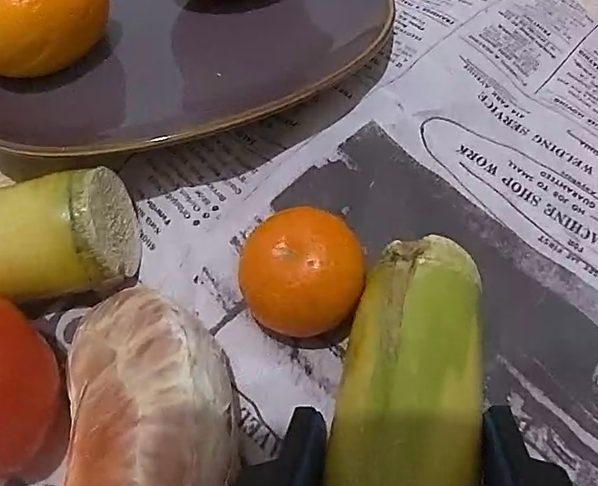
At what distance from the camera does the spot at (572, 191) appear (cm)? 16.9cm
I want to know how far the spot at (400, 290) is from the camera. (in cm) 11.7cm
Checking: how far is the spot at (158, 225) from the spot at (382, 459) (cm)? 10.3cm
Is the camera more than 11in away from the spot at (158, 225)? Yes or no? no
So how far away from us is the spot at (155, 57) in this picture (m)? 0.204m
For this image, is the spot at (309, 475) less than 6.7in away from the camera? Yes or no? yes
